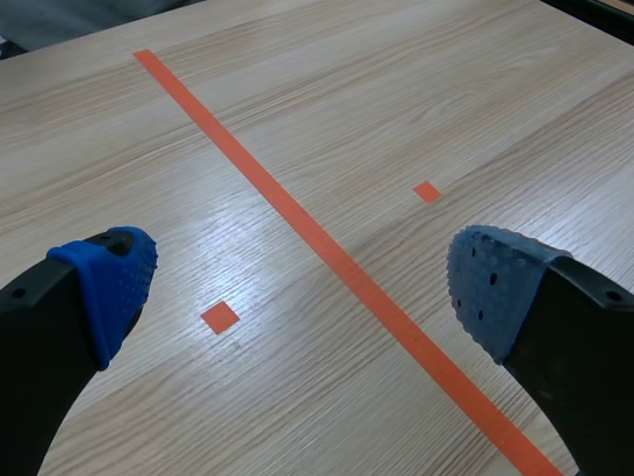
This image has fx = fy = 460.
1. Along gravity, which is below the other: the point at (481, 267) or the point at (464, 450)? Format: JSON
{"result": "point at (464, 450)"}
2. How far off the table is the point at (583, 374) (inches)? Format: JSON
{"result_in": 8.7}
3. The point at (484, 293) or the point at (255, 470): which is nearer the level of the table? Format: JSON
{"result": "point at (255, 470)"}
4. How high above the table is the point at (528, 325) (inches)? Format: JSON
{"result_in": 8.5}
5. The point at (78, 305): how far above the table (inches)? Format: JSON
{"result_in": 8.4}
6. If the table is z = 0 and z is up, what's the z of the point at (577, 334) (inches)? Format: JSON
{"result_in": 8.9}
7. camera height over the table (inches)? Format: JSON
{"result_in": 11.7}
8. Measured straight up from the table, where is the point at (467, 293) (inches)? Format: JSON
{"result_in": 8.0}
